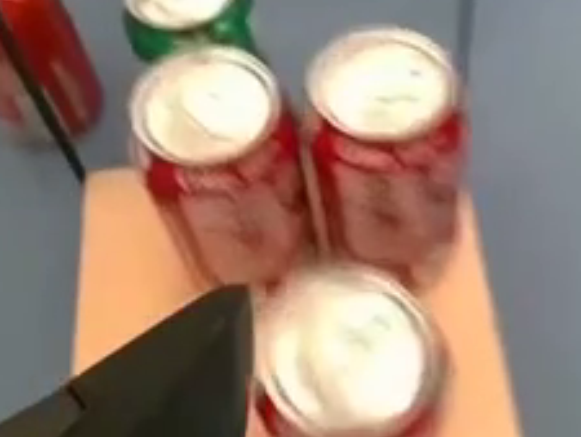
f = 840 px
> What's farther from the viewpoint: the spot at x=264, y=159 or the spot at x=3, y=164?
The spot at x=3, y=164.
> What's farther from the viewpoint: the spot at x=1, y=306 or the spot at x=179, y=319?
The spot at x=1, y=306.
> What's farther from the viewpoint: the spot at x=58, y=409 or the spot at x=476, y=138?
The spot at x=476, y=138.
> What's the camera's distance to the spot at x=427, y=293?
396 millimetres.
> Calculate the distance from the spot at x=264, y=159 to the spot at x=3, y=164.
261 millimetres.
